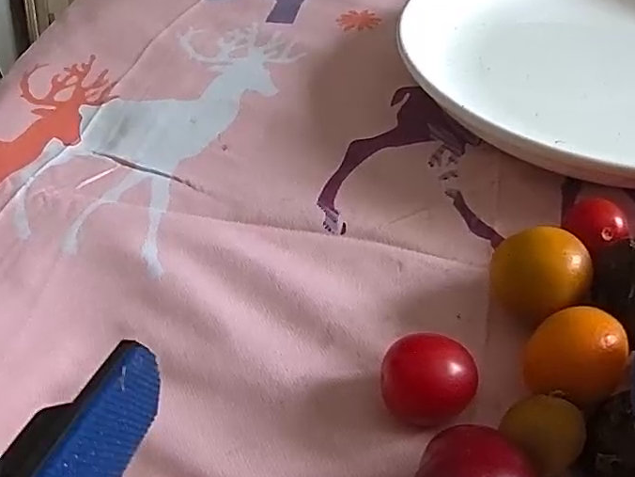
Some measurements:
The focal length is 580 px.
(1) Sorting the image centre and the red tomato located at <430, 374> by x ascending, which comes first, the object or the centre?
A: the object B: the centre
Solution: B: the centre
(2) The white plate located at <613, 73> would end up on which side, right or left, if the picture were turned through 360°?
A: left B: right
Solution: B: right
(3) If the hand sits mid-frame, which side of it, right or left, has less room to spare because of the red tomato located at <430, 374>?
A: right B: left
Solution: A: right
